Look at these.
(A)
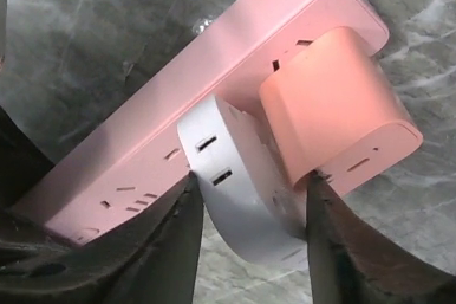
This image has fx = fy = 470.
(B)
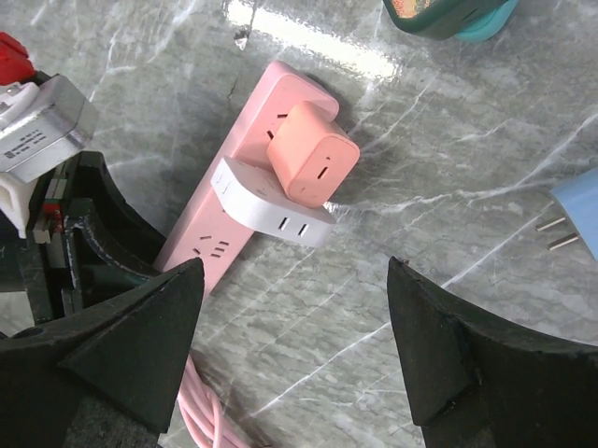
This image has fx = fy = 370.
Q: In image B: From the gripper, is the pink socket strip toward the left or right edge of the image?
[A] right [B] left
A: B
